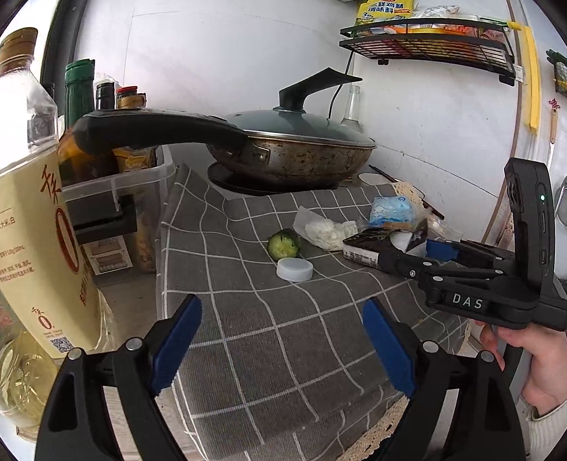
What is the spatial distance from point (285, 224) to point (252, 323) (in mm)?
157

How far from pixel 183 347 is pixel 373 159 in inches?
23.68

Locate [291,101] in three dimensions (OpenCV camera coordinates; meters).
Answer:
(0.014, -0.217, 0.343)

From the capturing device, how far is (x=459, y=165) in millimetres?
349

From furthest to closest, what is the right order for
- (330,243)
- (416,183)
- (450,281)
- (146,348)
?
(416,183)
(330,243)
(450,281)
(146,348)

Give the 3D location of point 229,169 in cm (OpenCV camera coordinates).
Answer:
(-8.1, -9.2, 33.4)

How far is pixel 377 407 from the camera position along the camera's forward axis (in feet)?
0.43

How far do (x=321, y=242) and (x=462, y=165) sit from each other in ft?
1.18

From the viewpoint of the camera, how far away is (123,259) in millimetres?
212

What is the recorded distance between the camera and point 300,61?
1.518 feet

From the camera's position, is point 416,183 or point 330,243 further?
point 416,183

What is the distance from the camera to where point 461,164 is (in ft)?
1.12

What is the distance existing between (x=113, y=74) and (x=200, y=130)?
39.7 centimetres

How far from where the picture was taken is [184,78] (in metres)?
0.38

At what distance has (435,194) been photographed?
0.41 m

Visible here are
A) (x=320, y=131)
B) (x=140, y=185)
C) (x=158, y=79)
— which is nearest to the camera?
(x=140, y=185)

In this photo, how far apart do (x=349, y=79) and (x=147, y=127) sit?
0.814 ft

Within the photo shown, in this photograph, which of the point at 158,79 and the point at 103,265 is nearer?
the point at 103,265

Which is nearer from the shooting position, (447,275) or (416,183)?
(447,275)

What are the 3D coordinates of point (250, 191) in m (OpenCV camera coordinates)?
(-0.049, -0.059, 0.339)

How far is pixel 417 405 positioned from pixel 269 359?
0.10 metres

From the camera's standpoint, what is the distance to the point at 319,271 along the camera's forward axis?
20.8 cm

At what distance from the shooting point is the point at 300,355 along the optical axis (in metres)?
0.12
